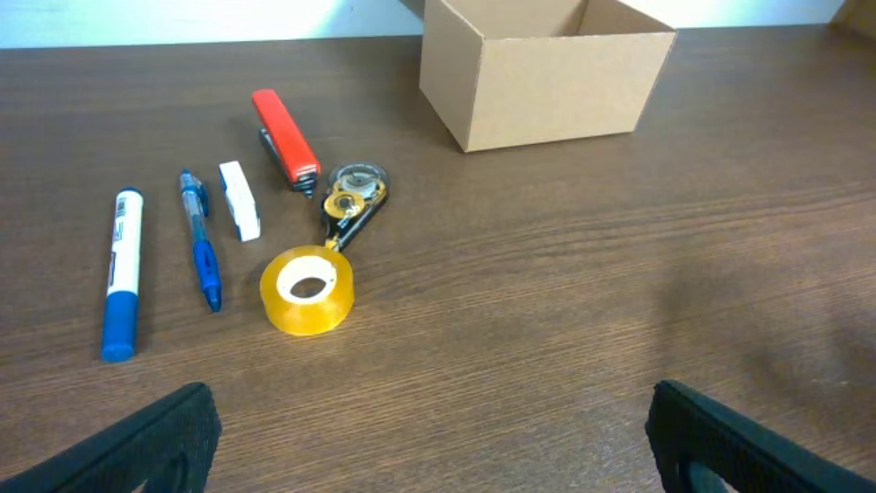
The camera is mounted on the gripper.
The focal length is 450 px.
Relative to the gripper in the camera image, which side does the yellow tape roll occupy, right or left?
A) right
B) left
B
Counting everything to the gripper's left as seen by the camera, is the yellow tape roll one of the things counted?
A) no
B) yes
B
